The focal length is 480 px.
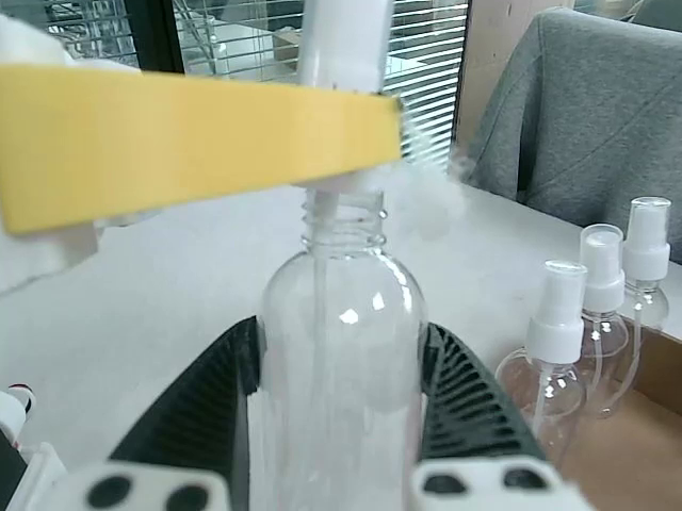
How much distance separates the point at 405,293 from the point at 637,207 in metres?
0.194

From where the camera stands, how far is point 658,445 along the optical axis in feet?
1.008

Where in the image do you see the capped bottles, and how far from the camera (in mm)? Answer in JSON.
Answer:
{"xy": [597, 309], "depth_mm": 248}

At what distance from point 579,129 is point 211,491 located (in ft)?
1.728

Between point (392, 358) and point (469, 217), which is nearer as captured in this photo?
point (392, 358)

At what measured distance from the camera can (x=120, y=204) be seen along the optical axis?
0.225 ft

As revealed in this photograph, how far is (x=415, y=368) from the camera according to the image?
123 mm

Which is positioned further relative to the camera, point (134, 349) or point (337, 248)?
point (134, 349)

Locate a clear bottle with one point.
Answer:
[341, 352]

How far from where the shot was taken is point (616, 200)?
1.616 feet

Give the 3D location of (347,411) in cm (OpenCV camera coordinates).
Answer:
(0.0, 3.9, 12.1)

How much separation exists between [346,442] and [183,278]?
351 millimetres

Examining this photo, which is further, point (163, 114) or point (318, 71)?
point (318, 71)

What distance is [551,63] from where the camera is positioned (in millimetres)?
502

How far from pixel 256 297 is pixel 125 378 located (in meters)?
0.120

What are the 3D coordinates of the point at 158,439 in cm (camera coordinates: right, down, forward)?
(-3.4, 3.2, 8.4)

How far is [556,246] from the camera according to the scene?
1.639ft

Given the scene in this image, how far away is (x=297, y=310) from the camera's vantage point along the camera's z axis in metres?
0.117

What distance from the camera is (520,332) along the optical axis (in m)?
0.395
